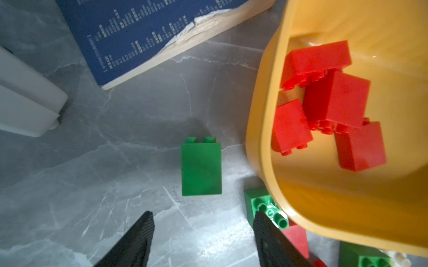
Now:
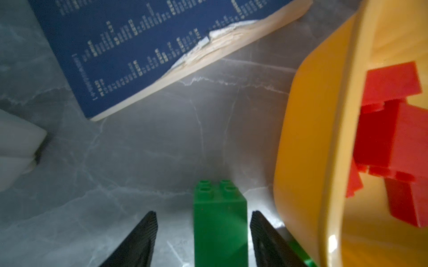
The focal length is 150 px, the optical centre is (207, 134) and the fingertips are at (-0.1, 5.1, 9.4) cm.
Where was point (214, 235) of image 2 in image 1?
[197, 168]
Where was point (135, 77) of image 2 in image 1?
[136, 54]
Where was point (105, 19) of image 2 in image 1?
[112, 8]
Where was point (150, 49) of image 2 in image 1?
[148, 31]
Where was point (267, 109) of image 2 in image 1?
[242, 82]
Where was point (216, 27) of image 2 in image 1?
[200, 14]
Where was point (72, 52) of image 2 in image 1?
[86, 33]
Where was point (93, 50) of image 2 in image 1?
[103, 32]
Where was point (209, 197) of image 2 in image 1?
[193, 142]
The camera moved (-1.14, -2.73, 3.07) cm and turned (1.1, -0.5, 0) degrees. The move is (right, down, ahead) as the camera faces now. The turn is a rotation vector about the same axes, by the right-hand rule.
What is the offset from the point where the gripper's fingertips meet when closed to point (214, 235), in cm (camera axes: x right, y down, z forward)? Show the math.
Same point in image 1: (197, 168)
Lens distortion: small
Without the rotation = (197, 168) rotated by (-1.1, 0.5, 0) degrees = (198, 171)
Shift in y = 171 - 235 = -64 px
Pixels from centre = 171 - 134 = 37 px
Depth = (focal length * move down - pixels from centre * move ahead) / shift = (150 * (-2.73) - 37 * 3.07) / (-64) = (-409.5 - 113.59) / (-64) = -523.09 / (-64) = 8.2 cm
Right of the camera ~ 0.4 cm
Down from the camera ~ 5.2 cm
From the fingertips = (right, down, depth) - fingertips = (0.4, 5.2, 8.2) - (-0.1, 5.1, 9.4) = (0.5, 0.1, -1.2) cm
Between the fingers? yes
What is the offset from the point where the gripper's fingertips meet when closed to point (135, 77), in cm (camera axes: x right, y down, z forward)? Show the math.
Same point in image 1: (136, 54)
Lens distortion: small, but non-square pixels can throw off triangulation
Depth by eye ~ 10.5 cm
Right of the camera ~ -5.0 cm
Down from the camera ~ -3.7 cm
From the fingertips = (right, down, depth) - fingertips = (-5.0, -3.7, 10.5) - (-0.1, 5.1, 9.4) = (-4.9, -8.8, 1.1) cm
Between the fingers? no
